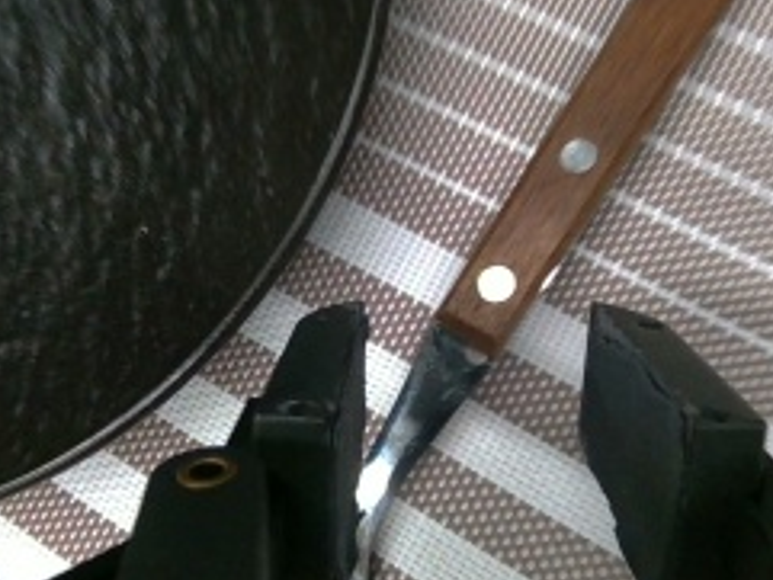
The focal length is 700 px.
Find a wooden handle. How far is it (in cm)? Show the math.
Location: (601, 97)
Opposite edges: (570, 98), (640, 143)
Span in the image = √((640 − 570)² + (143 − 98)²) = 83 px
Physical span ≈ 1.5 cm
Depth = focal length × physical span ÷ span in the image = 700 × 1.5 ÷ 83 = 12.7 cm
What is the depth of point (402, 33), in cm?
14.8
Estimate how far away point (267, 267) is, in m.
0.118
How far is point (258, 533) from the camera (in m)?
0.060
